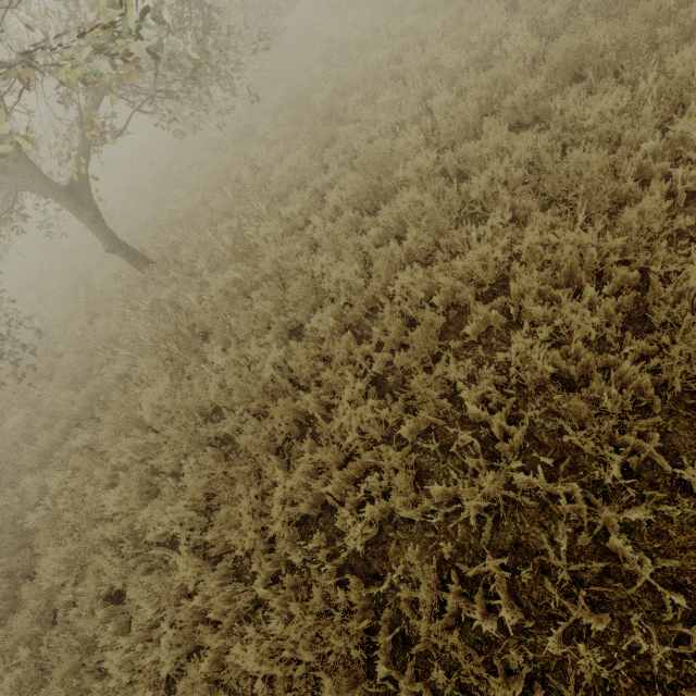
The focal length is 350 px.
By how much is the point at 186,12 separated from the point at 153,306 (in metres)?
6.71

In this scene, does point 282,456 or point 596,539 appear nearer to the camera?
point 596,539

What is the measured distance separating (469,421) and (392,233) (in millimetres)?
3295

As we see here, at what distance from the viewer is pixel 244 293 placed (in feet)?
22.6

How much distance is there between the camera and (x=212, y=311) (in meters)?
6.64

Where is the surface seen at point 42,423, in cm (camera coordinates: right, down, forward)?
(-683, 169, 779)

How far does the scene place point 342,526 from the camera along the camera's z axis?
11.7 feet

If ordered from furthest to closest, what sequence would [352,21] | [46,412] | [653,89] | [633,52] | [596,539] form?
[352,21]
[46,412]
[633,52]
[653,89]
[596,539]

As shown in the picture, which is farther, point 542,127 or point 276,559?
point 542,127

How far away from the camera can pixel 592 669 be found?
2.45 meters

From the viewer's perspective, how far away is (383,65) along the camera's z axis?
8.07m

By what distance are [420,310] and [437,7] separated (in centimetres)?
864

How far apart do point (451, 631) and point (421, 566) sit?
0.52 metres

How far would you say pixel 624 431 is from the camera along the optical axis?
300cm

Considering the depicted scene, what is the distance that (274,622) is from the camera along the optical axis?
3094 mm

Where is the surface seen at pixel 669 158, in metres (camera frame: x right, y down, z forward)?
(3.66, -2.16, 3.96)

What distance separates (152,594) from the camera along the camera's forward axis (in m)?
4.09

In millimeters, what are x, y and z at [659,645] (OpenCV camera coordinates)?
(2105, 2010, 2352)

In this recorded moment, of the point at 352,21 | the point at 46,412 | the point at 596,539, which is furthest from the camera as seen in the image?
the point at 352,21

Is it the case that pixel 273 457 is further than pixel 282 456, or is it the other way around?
pixel 282 456

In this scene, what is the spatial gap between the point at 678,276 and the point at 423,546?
338 cm

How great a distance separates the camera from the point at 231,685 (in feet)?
11.7

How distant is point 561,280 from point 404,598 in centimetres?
351
